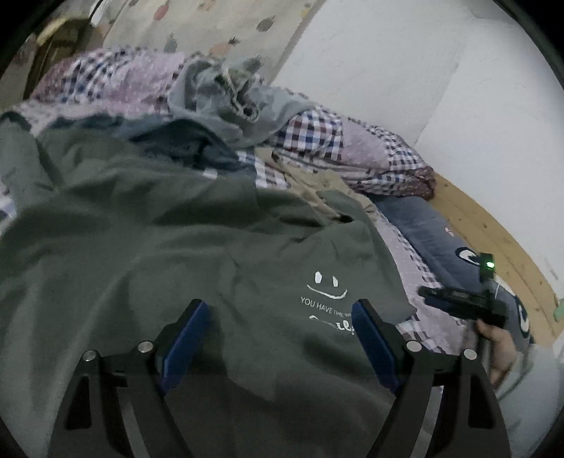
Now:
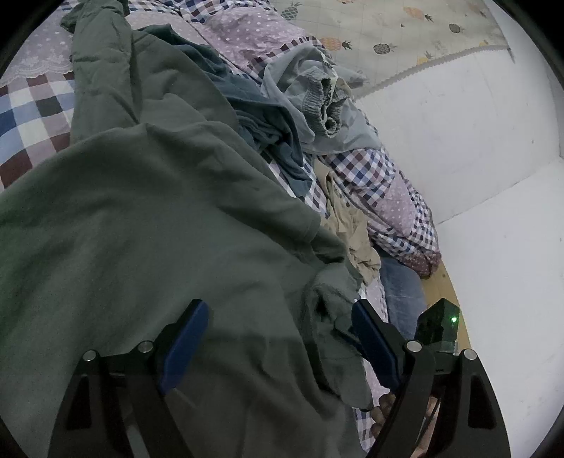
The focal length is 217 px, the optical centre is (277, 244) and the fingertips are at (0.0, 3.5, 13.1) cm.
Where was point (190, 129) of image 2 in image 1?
[95, 173]
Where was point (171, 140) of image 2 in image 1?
[82, 188]
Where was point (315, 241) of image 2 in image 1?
[264, 204]
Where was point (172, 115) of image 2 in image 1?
[86, 173]
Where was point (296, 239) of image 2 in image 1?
[243, 212]
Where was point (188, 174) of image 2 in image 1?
[110, 207]
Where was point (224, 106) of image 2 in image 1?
[125, 146]
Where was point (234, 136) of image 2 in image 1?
[138, 161]
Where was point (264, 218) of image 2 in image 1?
[194, 208]
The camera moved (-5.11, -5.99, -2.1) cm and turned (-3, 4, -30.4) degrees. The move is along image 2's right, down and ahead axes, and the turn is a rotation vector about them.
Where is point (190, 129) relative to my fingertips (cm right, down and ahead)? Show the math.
In image 1: (95, 173)
Lens distortion: too large to triangulate
Depth ≈ 14.6 cm
Right of the camera ≈ -7.0 cm
Down from the camera ≈ -9.2 cm
From the fingertips = (right, down, depth) − fingertips = (-7.0, -9.2, 14.6) − (0.0, 3.5, 13.1) = (-7.0, -12.7, 1.5) cm
Between the fingers? no
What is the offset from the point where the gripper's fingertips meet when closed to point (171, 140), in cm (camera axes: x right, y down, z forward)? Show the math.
In image 1: (82, 188)
Lens distortion: too large to triangulate
Depth ≈ 13.2 cm
Right of the camera ≈ -7.8 cm
Down from the camera ≈ -7.6 cm
From the fingertips = (right, down, depth) − fingertips = (-7.8, -7.6, 13.2) − (0.0, 3.5, 13.1) = (-7.8, -11.1, 0.1) cm
Between the fingers? no
